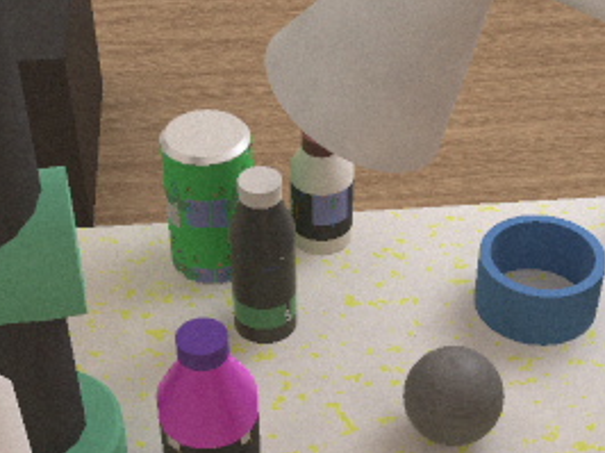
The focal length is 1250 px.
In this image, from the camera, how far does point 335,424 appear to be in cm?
85.0

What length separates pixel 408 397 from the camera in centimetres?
81.3

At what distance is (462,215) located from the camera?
102.3 cm

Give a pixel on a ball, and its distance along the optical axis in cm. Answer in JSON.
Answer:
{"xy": [453, 397], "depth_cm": 79.2}

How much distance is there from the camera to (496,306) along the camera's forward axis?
0.903 metres

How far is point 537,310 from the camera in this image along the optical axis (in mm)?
886

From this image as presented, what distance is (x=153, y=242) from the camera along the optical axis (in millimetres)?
1001

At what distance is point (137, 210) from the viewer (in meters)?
2.517
